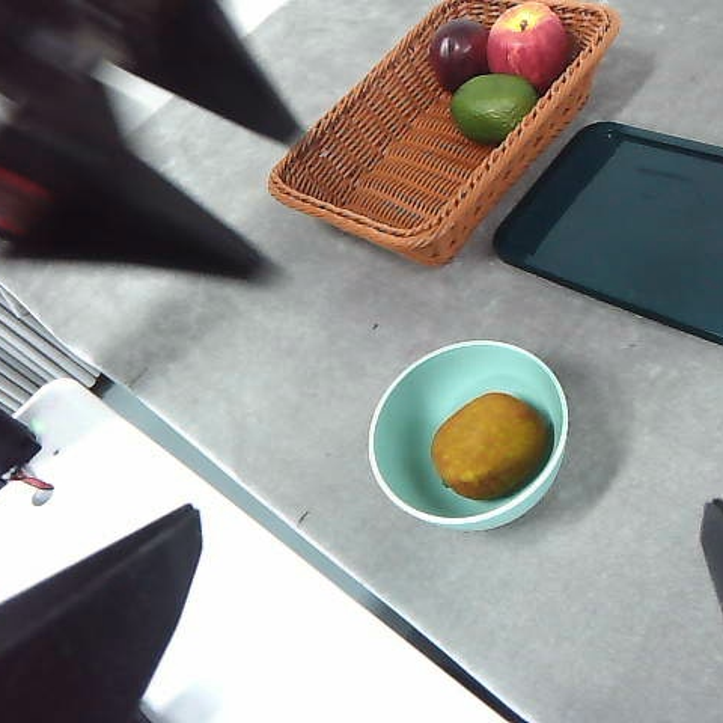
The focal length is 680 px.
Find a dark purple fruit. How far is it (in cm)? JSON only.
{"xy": [458, 45], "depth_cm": 59.2}
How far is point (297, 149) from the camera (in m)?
0.585
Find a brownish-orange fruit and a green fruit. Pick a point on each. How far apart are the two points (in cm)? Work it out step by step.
Brownish-orange fruit: at (488, 451), depth ≈ 39.3 cm
Green fruit: at (488, 106), depth ≈ 55.6 cm
Gap in the image plane ≈ 26.1 cm
Depth gap = 55.6 - 39.3 = 16.3 cm
Straight-line distance = √(gap in the image plane² + depth gap²) = √(26.1² + 16.3²) = 30.8 cm
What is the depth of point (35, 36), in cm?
18.9
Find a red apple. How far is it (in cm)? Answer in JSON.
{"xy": [527, 45], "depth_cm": 56.0}
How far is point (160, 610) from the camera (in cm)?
10.7
